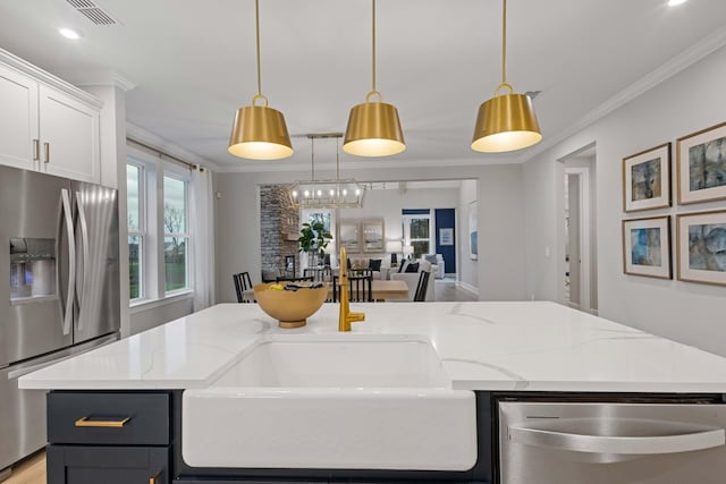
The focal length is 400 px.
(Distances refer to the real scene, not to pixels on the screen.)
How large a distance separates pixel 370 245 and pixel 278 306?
1039 cm

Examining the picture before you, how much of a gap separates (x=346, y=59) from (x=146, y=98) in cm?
190

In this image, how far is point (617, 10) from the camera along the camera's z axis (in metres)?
2.28

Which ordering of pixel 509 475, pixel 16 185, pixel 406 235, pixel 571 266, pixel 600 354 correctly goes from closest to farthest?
pixel 509 475, pixel 600 354, pixel 16 185, pixel 571 266, pixel 406 235

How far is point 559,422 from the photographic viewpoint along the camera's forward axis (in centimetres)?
92

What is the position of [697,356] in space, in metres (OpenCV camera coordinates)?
(0.95, 0.33, 1.13)

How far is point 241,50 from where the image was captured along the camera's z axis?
2664 mm

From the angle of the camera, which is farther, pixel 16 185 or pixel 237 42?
pixel 237 42

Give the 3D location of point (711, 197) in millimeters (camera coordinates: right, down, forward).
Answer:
(2269, -288, 2586)

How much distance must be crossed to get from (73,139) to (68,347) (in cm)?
136

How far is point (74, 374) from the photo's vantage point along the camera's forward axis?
1035mm

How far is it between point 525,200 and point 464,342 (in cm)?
523

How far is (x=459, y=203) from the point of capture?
11227 mm

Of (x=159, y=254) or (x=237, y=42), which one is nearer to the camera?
(x=237, y=42)

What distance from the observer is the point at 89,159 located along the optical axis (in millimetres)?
2832

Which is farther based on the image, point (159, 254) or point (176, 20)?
point (159, 254)

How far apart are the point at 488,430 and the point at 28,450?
8.56 feet

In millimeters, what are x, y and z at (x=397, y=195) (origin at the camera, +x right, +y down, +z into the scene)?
(1045, -1405, 12008)

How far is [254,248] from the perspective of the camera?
6328 mm

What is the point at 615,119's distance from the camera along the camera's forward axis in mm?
3742

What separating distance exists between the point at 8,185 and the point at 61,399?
1.69 m

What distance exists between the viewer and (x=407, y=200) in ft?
39.6

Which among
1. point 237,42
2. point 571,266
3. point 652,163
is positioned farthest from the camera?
point 571,266
